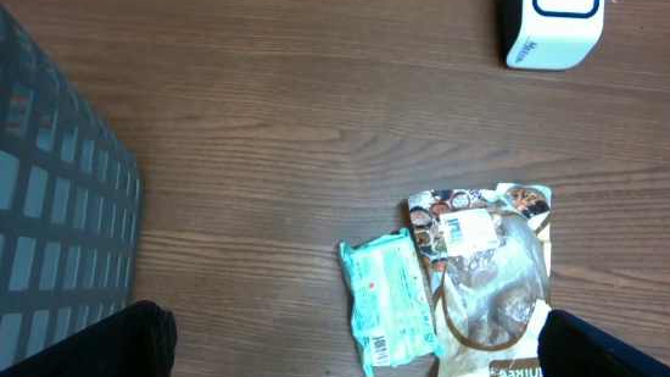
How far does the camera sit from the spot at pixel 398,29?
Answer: 45.8 cm
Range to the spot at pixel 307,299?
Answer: 38.3 cm
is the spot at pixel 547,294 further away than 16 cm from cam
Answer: Yes
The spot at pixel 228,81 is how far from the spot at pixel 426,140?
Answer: 22.5 cm
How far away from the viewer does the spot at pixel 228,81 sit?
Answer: 43.5 cm
